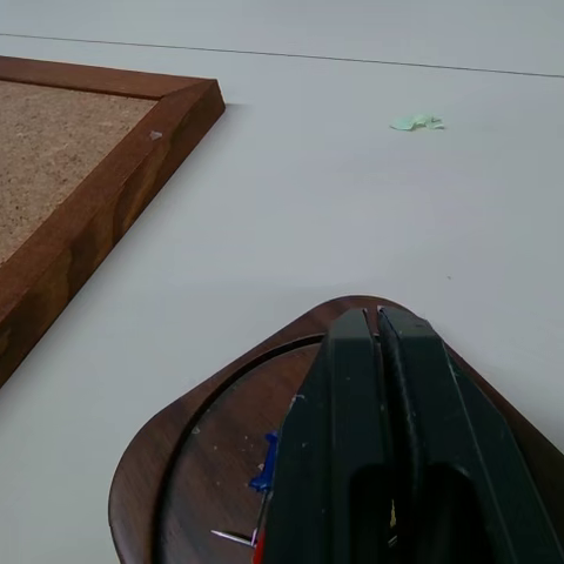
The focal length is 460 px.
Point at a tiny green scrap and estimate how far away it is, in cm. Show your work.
Pixel: (421, 120)
Opposite edges: (390, 124), (440, 120)
Span in the image = √((440 − 390)² + (124 − 120)²) = 50 px
Real span ≈ 2.2 cm
Depth = focal length × real span / span in the image = 460 × 2.2 / 50 = 20.2 cm
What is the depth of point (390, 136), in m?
0.193
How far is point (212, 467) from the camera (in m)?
0.105
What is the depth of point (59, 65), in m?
0.228
